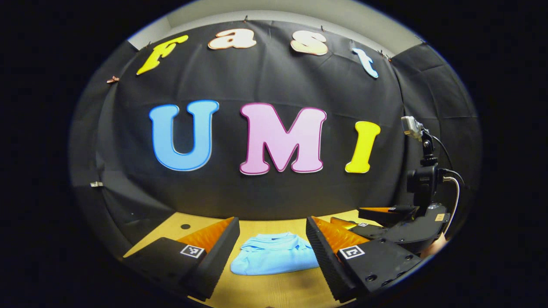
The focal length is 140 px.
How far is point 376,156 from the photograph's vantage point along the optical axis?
0.576 meters

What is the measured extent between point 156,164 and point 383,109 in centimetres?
117.3

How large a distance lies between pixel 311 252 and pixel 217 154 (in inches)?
21.71

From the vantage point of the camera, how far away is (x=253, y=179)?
531 mm

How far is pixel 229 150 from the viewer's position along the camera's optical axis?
0.492m

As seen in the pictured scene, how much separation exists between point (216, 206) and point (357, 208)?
2.440 ft

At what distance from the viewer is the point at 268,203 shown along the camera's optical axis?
1.878 ft

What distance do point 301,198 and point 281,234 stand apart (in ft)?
0.681

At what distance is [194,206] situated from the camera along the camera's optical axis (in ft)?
1.777

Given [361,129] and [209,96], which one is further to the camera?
[361,129]

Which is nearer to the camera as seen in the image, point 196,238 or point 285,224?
point 196,238

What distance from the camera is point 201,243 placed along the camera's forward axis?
0.068 m

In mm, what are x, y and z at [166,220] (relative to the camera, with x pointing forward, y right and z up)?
(482, -564, -389)

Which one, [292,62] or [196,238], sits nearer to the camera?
[196,238]

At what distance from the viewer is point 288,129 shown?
0.507m

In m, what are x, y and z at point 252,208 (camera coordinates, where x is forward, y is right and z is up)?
(0.573, -0.098, -0.274)

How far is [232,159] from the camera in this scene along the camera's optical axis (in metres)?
0.500
